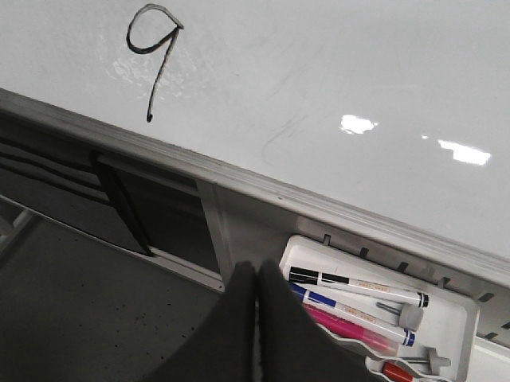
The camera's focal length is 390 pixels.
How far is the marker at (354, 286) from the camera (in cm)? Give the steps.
Physical size ≈ 14.5 cm
Opposite edges: (288, 273), (429, 301)
Size in the image = √((429 − 288)² + (301 − 273)²) = 144 px
Depth = focal length × physical size / size in the image = 390 × 14.5 / 144 = 39.3 cm
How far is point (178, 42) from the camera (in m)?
0.309
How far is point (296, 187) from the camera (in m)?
0.300
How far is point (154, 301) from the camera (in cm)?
112.0
